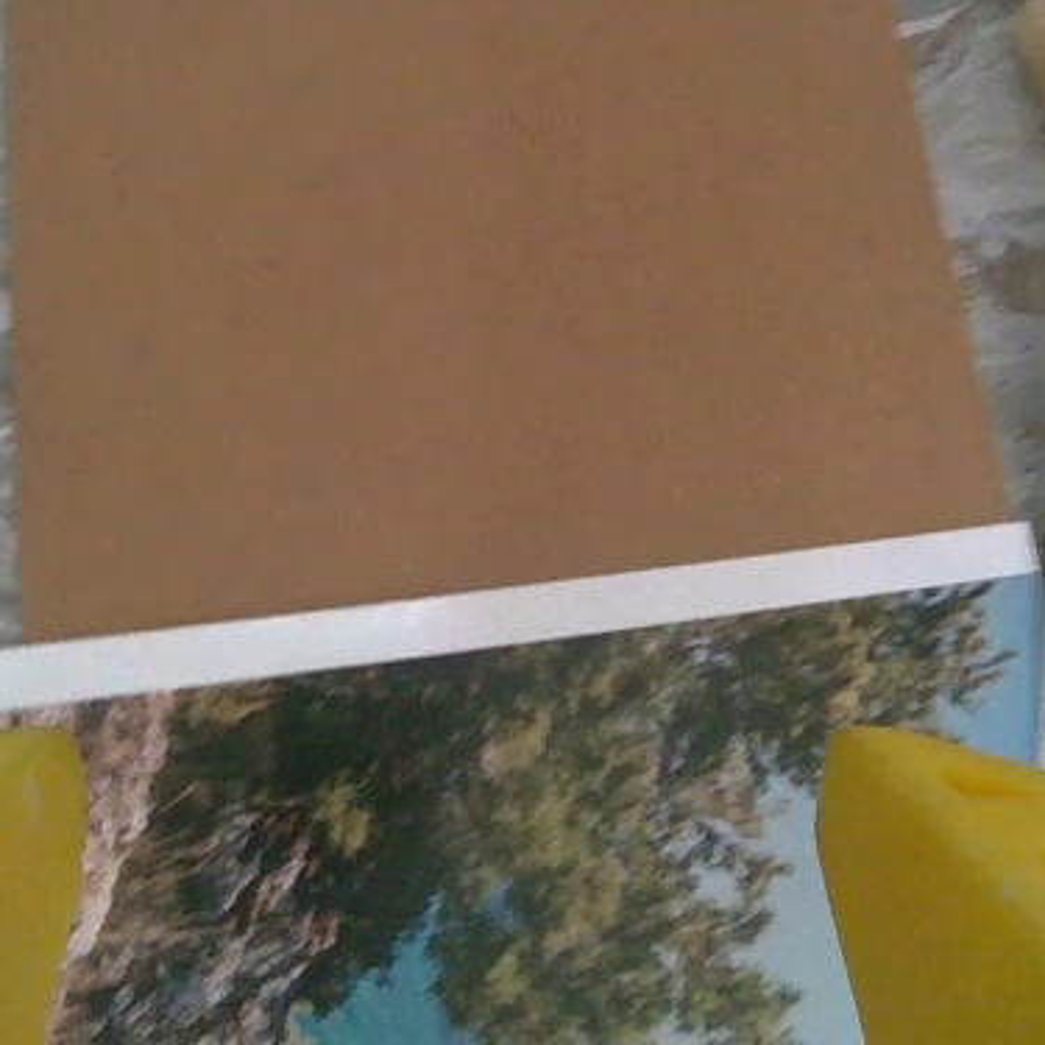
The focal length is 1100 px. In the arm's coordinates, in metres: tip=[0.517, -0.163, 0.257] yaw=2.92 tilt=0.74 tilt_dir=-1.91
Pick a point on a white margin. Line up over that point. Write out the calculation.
White margin: at (377, 633)
Spot straight below the gripper: (367, 731)
Gap right in the picture ≈ 0.003 m
Gap up in the picture ≈ 0.027 m
Picture right, in the arm's axes = (cos(yaw), sin(yaw)) = (cos(2.92), sin(2.92)) = (-0.976, 0.220)
Picture up, in the arm's axes = (-sin(yaw), cos(yaw)) = (-0.220, -0.976)
Move = gap right * picture right + gap up * picture up = 0.003 * (-0.976, 0.220) + 0.027 * (-0.220, -0.976) = (-0.009, -0.026) m
Target = tip + move = (0.517, -0.163) + (-0.009, -0.026) = (0.508, -0.189) m
Length of the move = sqrt((-0.009)^2 + (-0.026)^2) = 0.028 m
Lined up before the move (within 0.02 m)? 0.028 >= 0.02, so no
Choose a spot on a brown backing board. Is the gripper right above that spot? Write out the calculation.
Brown backing board: at (489, 277)
Spot straight below the gripper: (367, 731)
Gap right in the picture ≈ 0.036 m
Gap up in the picture ≈ 0.138 m
Picture right, in the arm's axes = (cos(yaw), sin(yaw)) = (cos(2.92), sin(2.92)) = (-0.976, 0.220)
Picture up, in the arm's axes = (-sin(yaw), cos(yaw)) = (-0.220, -0.976)
Move = gap right * picture right + gap up * picture up = 0.036 * (-0.976, 0.220) + 0.138 * (-0.220, -0.976) = (-0.065, -0.127) m
Target = tip + move = (0.517, -0.163) + (-0.065, -0.127) = (0.452, -0.290) m
Length of the move = sqrt((-0.065)^2 + (-0.127)^2) = 0.143 m
Lined up (within 0.02 m)? 0.143 >= 0.02, so no
